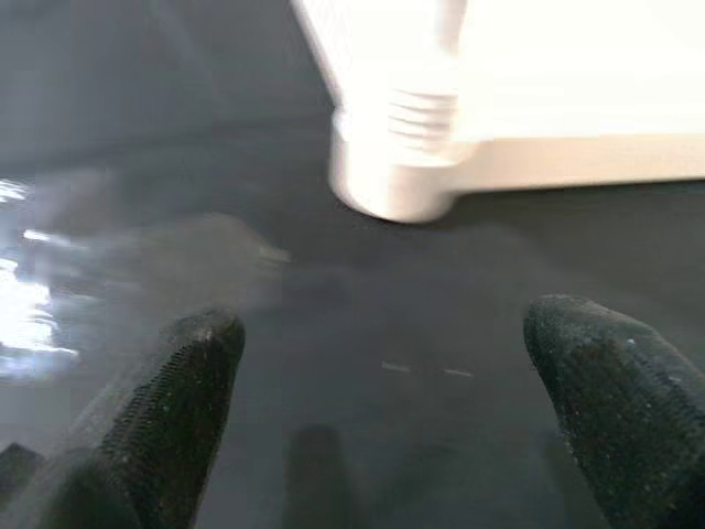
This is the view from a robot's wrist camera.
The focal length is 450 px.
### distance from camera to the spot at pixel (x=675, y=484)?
Roughly 63 millimeters.

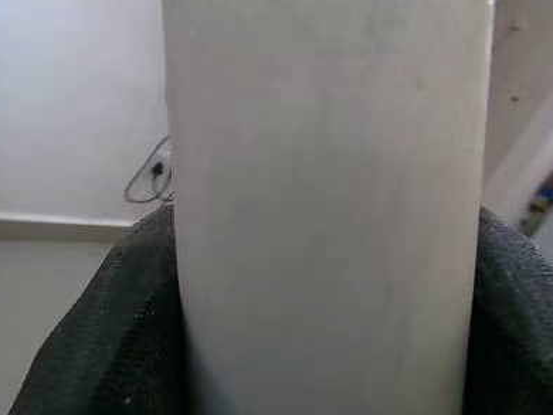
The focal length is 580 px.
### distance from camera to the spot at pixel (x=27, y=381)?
Roughly 63 millimeters.

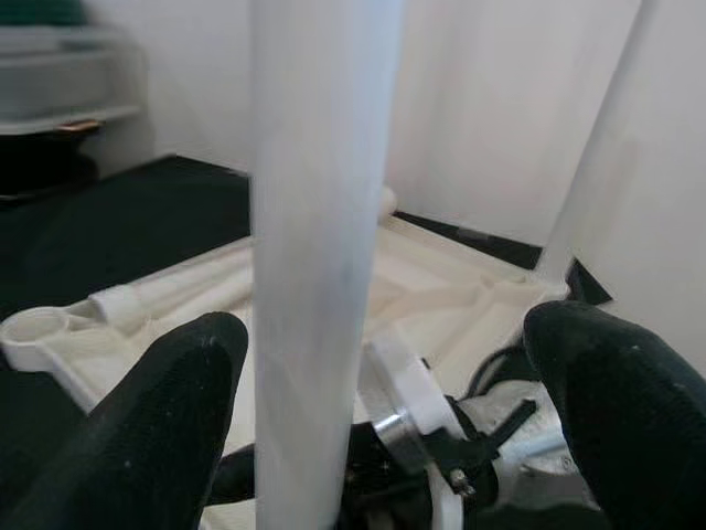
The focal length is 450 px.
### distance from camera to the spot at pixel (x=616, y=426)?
Roughly 74 millimeters.

